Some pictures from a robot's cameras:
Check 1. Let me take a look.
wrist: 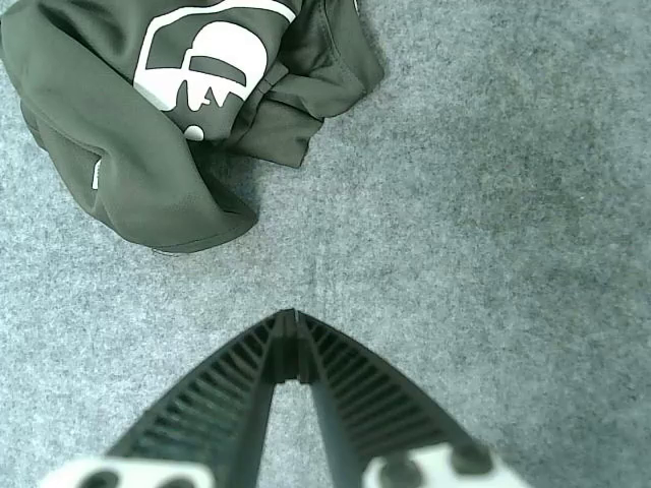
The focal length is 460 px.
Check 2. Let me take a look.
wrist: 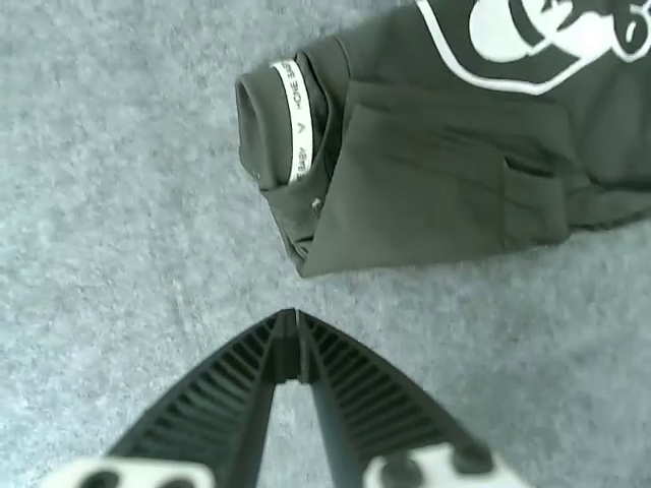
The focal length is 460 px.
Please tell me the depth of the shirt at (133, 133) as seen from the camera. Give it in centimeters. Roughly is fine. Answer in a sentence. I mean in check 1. From the lens, the shirt at (133, 133) is about 22 cm away.
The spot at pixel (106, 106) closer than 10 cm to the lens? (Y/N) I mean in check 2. N
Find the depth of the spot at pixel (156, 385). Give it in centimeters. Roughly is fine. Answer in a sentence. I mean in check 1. The distance between the lens and the spot at pixel (156, 385) is 28 cm.
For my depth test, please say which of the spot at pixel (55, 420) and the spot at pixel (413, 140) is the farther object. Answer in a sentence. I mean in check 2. Between the spot at pixel (55, 420) and the spot at pixel (413, 140), the one lying at greater depth is the spot at pixel (55, 420).
